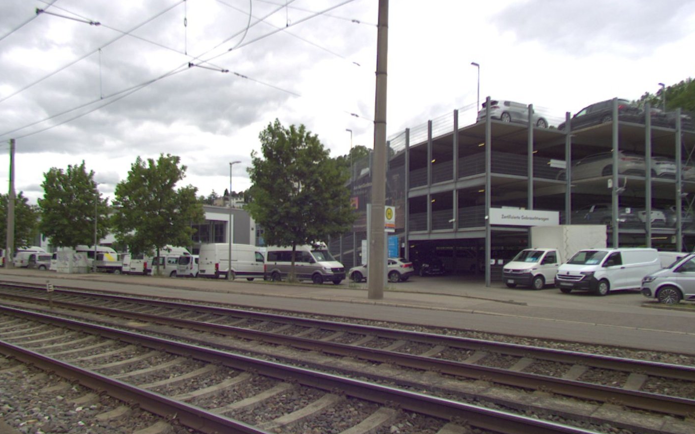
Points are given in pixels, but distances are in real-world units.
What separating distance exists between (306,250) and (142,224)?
33.6 ft

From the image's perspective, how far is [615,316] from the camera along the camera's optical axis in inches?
551

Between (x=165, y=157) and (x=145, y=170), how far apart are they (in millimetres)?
2041

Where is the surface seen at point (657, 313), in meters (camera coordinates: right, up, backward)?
(9.17, -2.81, -15.18)

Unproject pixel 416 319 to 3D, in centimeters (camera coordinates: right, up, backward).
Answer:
(155, -227, -1128)

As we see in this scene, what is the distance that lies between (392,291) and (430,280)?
44.1ft

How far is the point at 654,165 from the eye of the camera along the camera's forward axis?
29.1m

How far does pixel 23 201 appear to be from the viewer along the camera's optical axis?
151 feet

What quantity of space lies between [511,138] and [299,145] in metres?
12.7

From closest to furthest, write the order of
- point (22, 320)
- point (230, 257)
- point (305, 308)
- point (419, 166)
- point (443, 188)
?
point (22, 320), point (305, 308), point (443, 188), point (230, 257), point (419, 166)

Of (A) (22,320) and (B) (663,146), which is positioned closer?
(A) (22,320)

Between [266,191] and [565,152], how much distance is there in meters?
17.0

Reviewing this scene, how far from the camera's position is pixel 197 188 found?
32.4m

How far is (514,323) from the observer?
37.0ft

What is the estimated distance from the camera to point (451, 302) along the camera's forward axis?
16385 mm

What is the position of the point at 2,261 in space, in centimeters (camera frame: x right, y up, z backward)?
(-3551, -440, -4882)

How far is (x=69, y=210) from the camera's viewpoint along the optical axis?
36948 mm

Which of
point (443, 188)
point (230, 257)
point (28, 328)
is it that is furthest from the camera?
point (230, 257)

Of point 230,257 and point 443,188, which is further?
point 230,257

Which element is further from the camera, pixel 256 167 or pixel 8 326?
pixel 256 167

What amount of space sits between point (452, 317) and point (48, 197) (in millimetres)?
36048

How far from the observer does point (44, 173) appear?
124 feet

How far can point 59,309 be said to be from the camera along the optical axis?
1086 centimetres
